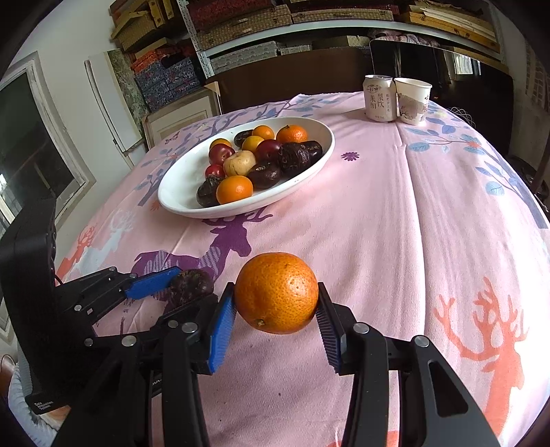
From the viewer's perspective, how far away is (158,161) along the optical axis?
1.530 feet

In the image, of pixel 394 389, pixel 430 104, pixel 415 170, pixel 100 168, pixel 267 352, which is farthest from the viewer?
pixel 100 168

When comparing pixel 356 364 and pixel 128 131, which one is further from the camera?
pixel 128 131

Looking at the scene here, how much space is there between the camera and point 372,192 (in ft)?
0.68

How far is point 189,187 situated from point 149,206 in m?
0.09

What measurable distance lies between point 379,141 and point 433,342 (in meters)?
0.28

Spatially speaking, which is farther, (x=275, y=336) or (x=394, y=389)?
(x=275, y=336)

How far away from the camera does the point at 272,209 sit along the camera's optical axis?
0.743ft

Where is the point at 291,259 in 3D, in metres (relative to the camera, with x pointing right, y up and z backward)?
(0.008, -0.013, -0.107)

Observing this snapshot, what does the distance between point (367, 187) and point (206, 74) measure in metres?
1.27

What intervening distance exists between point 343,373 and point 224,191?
0.612 ft

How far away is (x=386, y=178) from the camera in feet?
0.71

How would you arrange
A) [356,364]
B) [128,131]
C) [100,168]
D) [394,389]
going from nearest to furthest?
[356,364] → [394,389] → [100,168] → [128,131]

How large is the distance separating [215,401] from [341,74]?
48.26 inches

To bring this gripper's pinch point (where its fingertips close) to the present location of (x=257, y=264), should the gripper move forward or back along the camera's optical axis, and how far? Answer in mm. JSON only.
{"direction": "back", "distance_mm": 24}

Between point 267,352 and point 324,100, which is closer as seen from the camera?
point 267,352

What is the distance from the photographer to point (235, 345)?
0.463 ft

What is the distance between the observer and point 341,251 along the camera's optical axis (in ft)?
0.57

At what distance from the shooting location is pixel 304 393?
0.347 feet

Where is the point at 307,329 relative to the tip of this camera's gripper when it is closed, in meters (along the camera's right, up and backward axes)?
(0.020, -0.030, -0.007)

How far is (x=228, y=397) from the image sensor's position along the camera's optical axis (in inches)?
4.46

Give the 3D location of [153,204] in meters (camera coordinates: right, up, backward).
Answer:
(-0.206, 0.050, -0.312)

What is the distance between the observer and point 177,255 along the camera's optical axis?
0.719 ft

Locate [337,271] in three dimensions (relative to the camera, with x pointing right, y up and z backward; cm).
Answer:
(4.8, -2.9, -16.3)

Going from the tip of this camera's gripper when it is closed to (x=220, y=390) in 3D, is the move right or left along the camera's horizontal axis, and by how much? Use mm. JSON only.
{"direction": "left", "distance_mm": 41}

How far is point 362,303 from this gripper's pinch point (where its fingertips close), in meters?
0.06

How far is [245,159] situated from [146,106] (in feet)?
5.26
